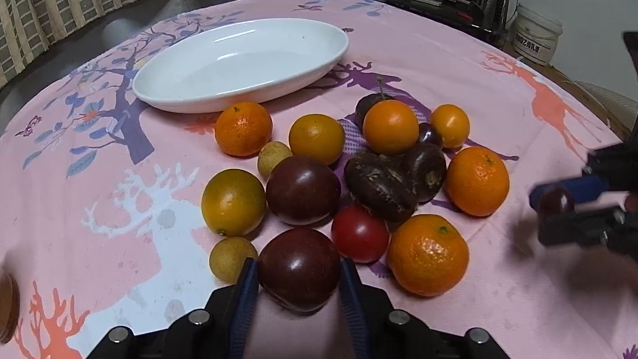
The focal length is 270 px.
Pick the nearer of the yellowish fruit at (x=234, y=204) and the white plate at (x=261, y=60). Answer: yellowish fruit
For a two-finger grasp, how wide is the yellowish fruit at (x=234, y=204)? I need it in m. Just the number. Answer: 0.035
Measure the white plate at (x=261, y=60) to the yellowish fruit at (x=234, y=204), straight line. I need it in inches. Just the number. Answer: 9.6
